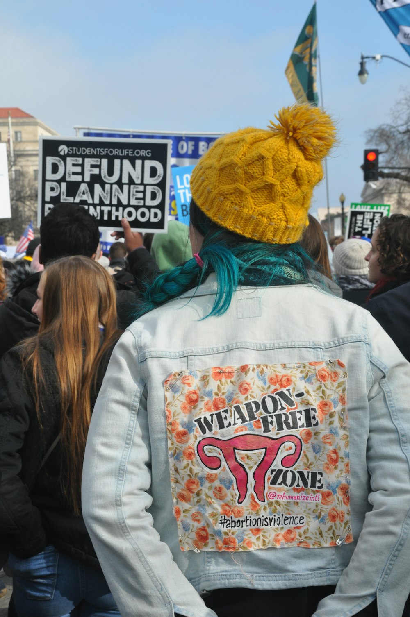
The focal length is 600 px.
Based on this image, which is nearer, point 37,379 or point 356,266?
point 37,379

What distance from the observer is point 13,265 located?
4.59 metres

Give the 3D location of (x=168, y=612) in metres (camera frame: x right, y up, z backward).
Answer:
(-0.09, -0.71, -1.38)

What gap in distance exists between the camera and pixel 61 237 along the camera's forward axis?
136 inches

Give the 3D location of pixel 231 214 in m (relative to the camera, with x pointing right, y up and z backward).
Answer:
(0.07, 0.24, -1.52)

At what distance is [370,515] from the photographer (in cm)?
142

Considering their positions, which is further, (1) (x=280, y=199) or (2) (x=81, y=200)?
(2) (x=81, y=200)

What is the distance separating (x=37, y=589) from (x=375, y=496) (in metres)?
1.46

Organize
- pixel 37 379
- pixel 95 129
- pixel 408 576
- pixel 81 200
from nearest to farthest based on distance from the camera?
1. pixel 408 576
2. pixel 37 379
3. pixel 81 200
4. pixel 95 129

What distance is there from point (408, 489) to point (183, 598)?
59 cm

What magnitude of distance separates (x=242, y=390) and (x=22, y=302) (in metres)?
2.10

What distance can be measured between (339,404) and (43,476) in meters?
1.29

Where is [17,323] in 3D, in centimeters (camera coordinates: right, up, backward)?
(-96, -8, -305)

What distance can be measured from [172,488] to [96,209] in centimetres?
353

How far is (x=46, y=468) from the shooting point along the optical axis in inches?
88.5

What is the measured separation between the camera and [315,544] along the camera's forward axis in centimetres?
146

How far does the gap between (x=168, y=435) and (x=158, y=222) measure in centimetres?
338

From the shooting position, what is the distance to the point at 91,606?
230 centimetres

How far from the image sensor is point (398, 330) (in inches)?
101

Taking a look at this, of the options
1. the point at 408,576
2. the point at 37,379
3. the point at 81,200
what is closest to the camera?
the point at 408,576

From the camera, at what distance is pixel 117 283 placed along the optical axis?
13.0ft

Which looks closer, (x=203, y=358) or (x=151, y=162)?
(x=203, y=358)

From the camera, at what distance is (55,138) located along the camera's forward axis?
4617mm
